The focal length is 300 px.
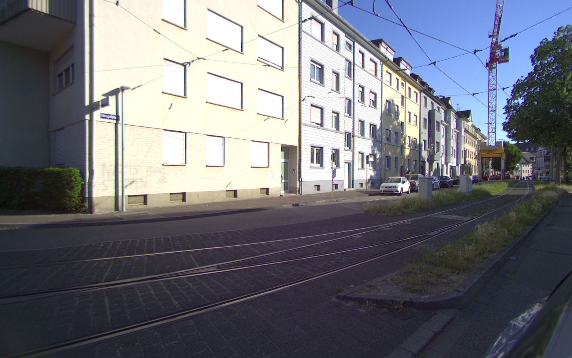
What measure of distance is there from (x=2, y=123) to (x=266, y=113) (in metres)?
12.3

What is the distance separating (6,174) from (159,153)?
5.46 meters

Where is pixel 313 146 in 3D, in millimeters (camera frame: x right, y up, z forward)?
(2299, 2083, 21766)

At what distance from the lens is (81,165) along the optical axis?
35.8 ft

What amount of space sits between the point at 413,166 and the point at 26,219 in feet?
132

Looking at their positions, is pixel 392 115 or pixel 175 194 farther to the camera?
pixel 392 115

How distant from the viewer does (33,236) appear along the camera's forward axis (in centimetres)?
742

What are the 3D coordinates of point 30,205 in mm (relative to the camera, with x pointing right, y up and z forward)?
(-9533, -1085, 11205)

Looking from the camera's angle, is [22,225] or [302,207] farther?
[302,207]

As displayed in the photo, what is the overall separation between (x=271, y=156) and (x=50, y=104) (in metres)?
11.1

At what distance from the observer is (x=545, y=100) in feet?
106

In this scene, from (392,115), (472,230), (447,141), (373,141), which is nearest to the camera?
(472,230)

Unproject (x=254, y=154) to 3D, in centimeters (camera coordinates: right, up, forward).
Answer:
(-160, 114, 1711)

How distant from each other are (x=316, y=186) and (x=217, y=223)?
13.7 metres

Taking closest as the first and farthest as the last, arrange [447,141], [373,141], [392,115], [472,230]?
[472,230] < [373,141] < [392,115] < [447,141]

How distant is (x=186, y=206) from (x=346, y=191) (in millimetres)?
14411

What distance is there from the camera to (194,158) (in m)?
14.0

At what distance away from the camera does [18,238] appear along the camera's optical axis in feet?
23.1

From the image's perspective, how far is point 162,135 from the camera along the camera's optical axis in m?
12.7

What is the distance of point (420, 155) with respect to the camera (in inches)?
1663

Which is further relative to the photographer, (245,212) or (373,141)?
(373,141)

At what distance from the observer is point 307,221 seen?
902 cm

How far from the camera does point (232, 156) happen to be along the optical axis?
15735mm
